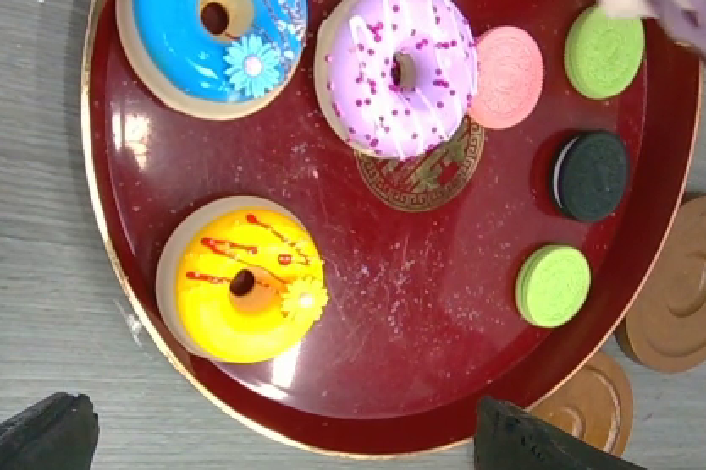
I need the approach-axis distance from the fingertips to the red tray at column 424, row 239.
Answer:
roughly 15.4 centimeters
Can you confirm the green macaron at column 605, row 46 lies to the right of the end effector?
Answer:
yes
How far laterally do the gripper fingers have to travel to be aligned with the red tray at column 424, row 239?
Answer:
6.6 centimeters to the right
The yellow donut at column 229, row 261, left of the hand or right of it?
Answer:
left
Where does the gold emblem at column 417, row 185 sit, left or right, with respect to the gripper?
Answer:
right
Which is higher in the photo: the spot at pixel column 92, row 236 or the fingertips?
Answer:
the spot at pixel column 92, row 236
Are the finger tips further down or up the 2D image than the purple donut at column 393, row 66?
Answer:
down
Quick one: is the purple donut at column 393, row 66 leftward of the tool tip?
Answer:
no
